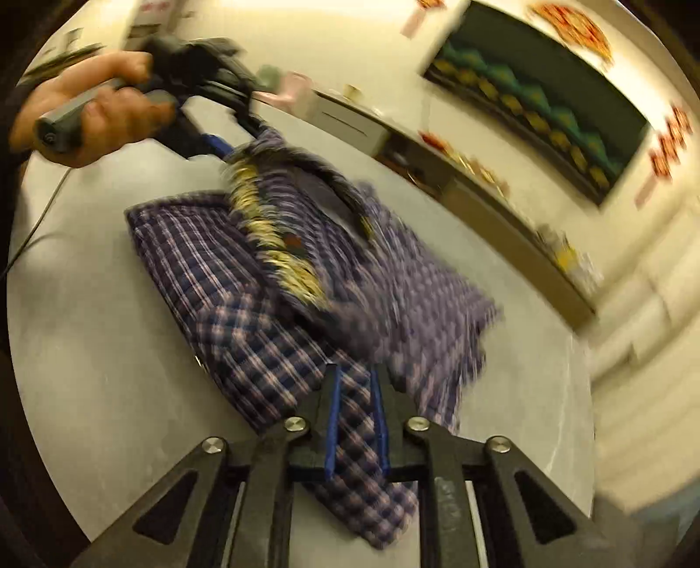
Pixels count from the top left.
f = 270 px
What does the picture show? A hand-held gripper lifts part of a checked garment off a pale table while another gripper's jaws point at it from the foreground, with a cabinet, a dark screen and red decorations behind.
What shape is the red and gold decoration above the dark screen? It is shaped like an open folding fan.
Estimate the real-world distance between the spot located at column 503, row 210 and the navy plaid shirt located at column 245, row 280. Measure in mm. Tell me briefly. Looks like 1521 mm.
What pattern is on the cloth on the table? A plaid check with light lines
